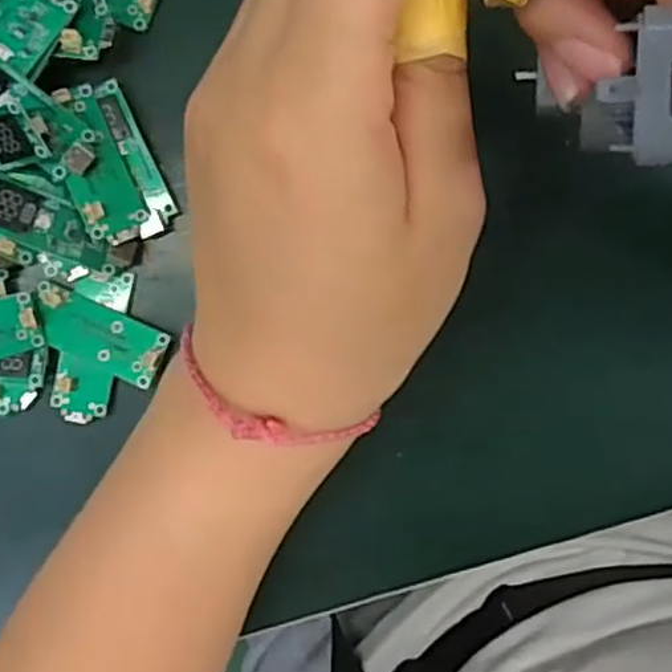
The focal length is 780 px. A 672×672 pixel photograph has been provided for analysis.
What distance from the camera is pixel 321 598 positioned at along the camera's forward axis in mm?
244

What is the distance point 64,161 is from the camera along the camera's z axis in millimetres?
233

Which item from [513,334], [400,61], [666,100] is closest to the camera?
[666,100]

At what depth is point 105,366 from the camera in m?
0.25

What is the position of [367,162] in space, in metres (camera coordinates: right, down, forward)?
(0.006, -0.030, 0.134)

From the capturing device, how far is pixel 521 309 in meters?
0.26

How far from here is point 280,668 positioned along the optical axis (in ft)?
1.39

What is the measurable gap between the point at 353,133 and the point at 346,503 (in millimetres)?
146

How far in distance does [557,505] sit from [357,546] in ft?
0.22

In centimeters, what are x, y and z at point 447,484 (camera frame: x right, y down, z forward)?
(3.6, 4.7, 25.9)

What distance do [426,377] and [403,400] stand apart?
0.01m

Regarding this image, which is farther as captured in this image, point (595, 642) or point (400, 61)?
point (595, 642)

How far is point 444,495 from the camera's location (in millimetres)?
258

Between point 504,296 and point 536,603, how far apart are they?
15.0 centimetres

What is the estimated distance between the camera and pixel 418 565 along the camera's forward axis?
256 mm

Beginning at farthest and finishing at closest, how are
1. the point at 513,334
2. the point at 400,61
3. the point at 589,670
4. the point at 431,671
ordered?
the point at 431,671
the point at 589,670
the point at 513,334
the point at 400,61

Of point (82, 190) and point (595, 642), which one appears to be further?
point (595, 642)

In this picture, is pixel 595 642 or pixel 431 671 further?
pixel 431 671

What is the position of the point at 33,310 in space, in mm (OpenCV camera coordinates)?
(-97, -8, 247)

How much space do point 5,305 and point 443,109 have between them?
164 millimetres

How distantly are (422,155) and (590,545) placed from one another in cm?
26.5

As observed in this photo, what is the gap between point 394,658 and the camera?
0.37 meters

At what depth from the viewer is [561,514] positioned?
0.26 meters
